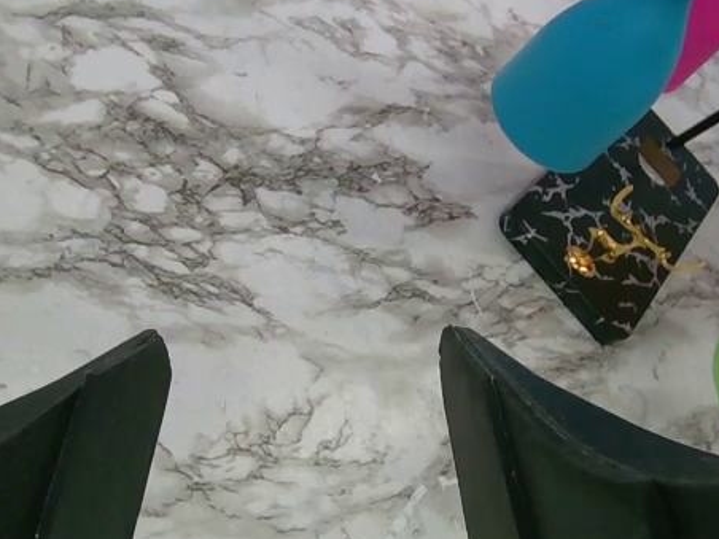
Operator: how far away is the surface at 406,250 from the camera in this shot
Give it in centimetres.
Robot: I'd estimate 46.4 cm.
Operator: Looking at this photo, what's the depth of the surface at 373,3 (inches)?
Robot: 21.7 in or so.
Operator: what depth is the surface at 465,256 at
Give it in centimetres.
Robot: I'd estimate 48.6 cm.
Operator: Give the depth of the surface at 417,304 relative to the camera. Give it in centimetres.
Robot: It's roughly 45.0 cm from the lens.
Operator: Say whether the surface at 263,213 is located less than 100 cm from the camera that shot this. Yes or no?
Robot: Yes.
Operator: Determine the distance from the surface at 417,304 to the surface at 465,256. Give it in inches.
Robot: 2.5 in or so.
